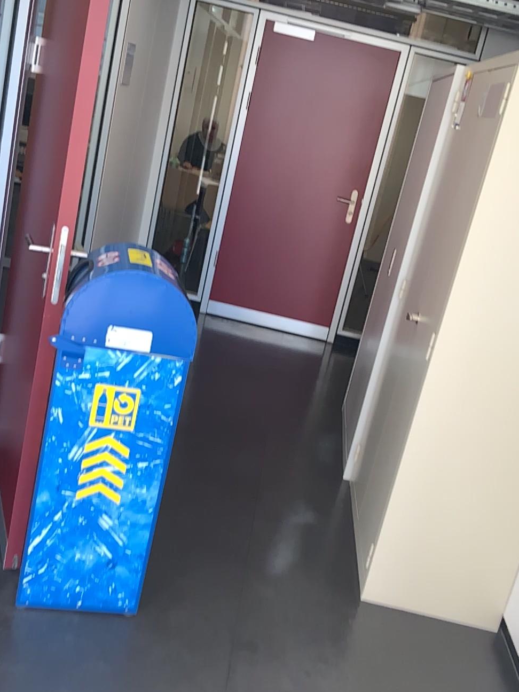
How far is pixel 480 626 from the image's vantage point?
3.02m

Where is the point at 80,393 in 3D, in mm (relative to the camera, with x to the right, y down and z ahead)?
(-501, 133, 2405)

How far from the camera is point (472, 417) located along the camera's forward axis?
284 cm

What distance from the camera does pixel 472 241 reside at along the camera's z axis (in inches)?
105

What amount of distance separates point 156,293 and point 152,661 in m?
1.06

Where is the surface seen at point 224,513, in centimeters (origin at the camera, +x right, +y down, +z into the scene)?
(-14, 67, 343)

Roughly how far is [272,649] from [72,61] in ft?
5.99

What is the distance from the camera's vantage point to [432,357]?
2.82 m

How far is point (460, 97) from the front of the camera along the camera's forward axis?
3.17 meters

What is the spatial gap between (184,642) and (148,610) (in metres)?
0.18

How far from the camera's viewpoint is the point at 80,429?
2441 millimetres

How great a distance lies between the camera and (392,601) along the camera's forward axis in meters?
3.02

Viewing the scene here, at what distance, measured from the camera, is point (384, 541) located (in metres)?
2.98

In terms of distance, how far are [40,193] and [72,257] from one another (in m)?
0.35

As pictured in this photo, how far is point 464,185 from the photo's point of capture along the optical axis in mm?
2834

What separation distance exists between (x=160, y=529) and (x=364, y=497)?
88 cm

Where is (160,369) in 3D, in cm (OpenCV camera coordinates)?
(-28, 7, 243)
